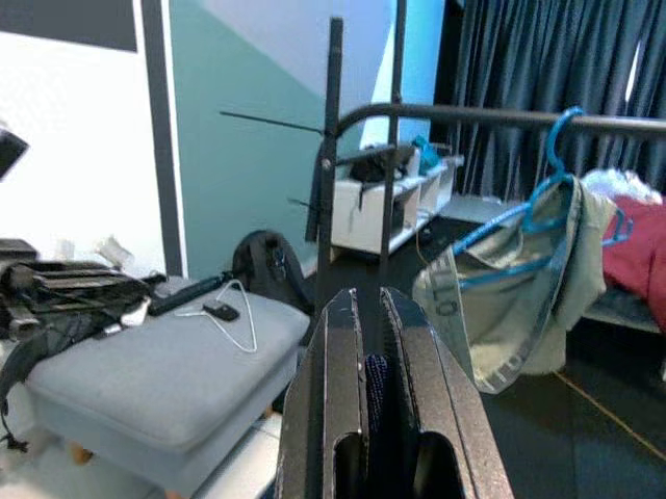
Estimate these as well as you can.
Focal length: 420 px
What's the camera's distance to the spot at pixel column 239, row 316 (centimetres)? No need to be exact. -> 109 cm.
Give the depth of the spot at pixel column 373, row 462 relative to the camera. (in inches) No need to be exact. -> 3 in.
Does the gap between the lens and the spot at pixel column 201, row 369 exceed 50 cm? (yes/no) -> Yes.
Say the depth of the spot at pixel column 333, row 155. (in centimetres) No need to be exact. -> 61 cm.
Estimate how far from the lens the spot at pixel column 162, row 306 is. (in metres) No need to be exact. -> 1.08 m.
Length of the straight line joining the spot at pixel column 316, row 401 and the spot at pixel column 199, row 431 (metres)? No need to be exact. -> 0.83 m.
